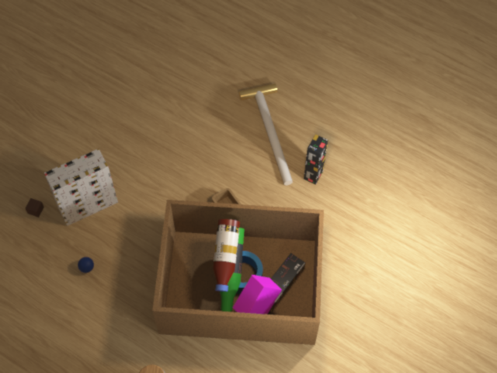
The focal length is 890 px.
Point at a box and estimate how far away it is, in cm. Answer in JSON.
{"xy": [81, 186], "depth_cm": 229.7}
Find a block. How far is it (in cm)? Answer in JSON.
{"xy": [257, 296], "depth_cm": 217.0}
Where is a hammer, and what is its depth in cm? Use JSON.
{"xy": [269, 125], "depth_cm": 254.7}
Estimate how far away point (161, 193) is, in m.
2.471
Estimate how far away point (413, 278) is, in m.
2.353
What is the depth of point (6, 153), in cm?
253.0
